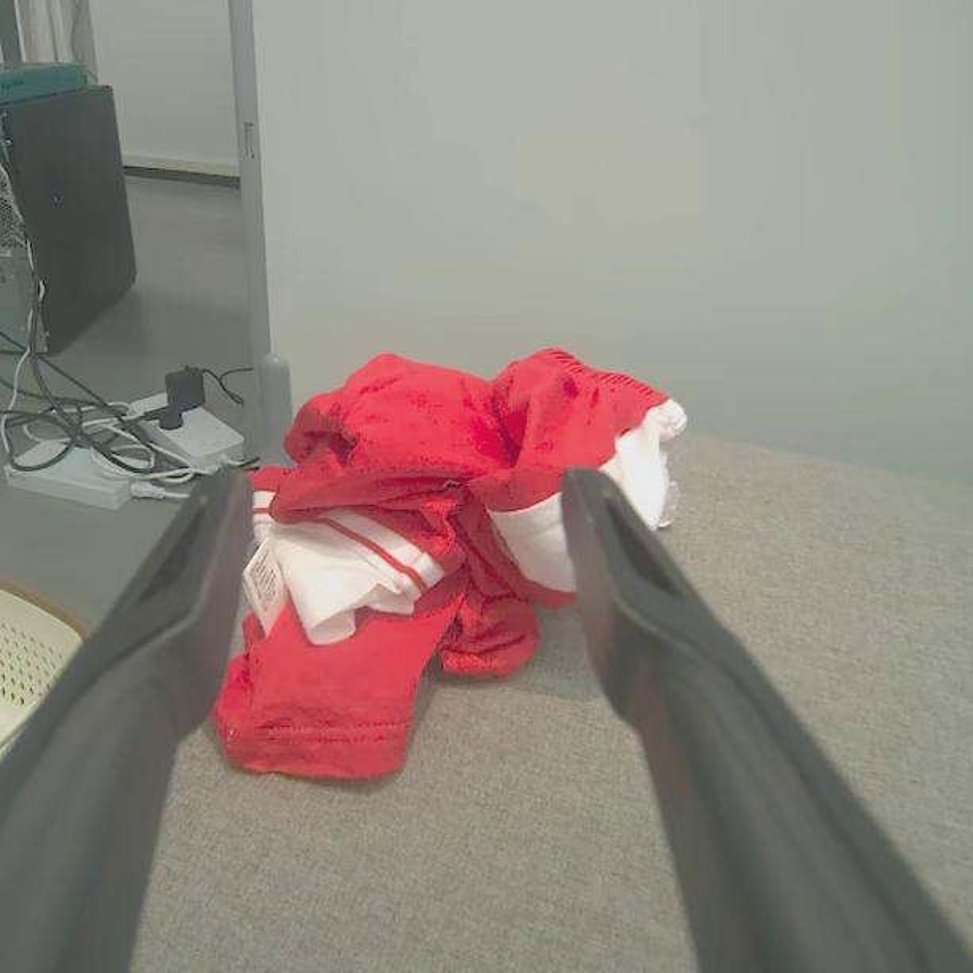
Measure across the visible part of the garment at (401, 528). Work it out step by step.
Actual span ≈ 14.0 cm
Opposite edges: (295, 422), (530, 656)
Apparent span = √((530 - 295)² + (656 - 422)²) = 332 px
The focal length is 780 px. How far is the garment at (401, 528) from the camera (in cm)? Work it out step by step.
Depth = focal length · actual span / apparent span = 780 · 14.0 / 332 = 32.9 cm
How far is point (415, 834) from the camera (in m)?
0.263
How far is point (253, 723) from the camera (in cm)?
28.2
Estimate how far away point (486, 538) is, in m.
0.312
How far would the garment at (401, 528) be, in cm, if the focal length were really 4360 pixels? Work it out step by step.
Depth = focal length · actual span / apparent span = 4360 · 14.0 / 332 = 183.9 cm
